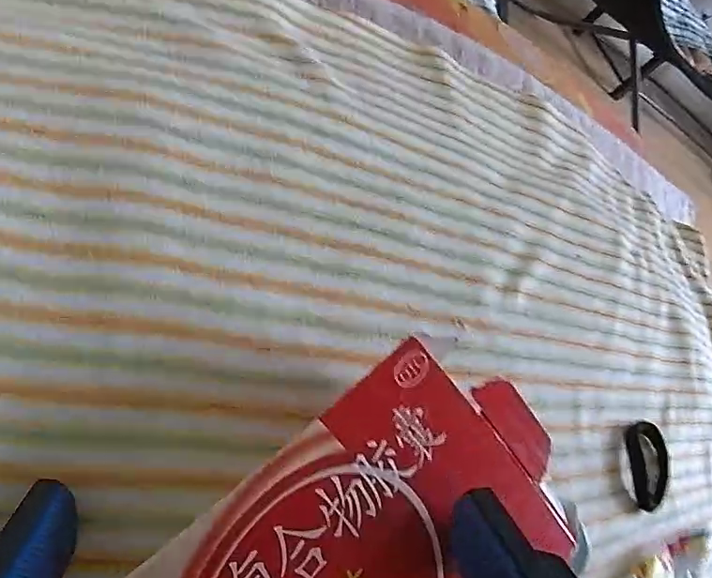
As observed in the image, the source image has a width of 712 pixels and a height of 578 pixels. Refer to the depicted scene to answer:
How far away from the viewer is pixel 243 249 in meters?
0.15

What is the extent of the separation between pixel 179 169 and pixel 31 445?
84mm

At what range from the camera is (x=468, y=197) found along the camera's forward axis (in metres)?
0.23

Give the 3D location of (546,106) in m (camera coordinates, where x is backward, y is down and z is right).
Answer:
(-0.313, -0.106, 0.113)

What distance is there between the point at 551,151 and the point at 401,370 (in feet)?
0.68

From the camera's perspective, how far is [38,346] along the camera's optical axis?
0.11 m

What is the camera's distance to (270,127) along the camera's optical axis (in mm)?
179

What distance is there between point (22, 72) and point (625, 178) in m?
0.35

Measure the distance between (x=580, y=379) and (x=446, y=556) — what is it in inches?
5.17

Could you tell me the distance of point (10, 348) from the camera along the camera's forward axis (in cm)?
10.6

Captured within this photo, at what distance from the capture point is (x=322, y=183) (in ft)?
0.59

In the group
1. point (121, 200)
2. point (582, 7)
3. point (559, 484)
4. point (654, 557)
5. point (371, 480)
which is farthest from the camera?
point (582, 7)

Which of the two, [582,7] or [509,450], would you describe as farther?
[582,7]

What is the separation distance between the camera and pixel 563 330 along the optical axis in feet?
0.74

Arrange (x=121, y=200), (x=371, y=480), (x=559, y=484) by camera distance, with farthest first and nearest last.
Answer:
1. (x=559, y=484)
2. (x=121, y=200)
3. (x=371, y=480)

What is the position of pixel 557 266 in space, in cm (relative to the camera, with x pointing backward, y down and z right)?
(-24.4, -1.1, 8.9)

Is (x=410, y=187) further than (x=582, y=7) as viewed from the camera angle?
No

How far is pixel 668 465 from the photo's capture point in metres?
0.24

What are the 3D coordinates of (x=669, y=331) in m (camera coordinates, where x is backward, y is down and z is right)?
(-0.297, 0.020, 0.182)

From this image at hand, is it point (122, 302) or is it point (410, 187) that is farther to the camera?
point (410, 187)

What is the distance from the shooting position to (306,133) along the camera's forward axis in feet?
0.61

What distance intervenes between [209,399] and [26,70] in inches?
4.19

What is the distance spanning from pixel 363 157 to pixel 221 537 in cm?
13.8
